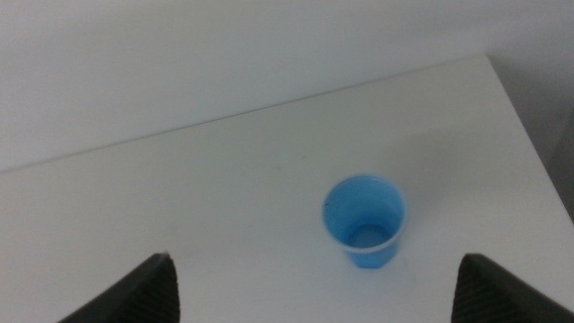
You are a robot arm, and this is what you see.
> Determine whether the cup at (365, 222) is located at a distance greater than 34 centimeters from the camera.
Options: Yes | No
Yes
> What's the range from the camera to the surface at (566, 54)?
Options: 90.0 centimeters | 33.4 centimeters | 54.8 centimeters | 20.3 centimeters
54.8 centimeters
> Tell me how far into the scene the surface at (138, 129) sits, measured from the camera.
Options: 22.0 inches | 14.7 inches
22.0 inches
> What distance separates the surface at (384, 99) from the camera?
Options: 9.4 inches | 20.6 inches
20.6 inches
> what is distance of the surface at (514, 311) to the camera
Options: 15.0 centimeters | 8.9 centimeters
8.9 centimeters
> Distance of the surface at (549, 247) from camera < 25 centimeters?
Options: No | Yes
No
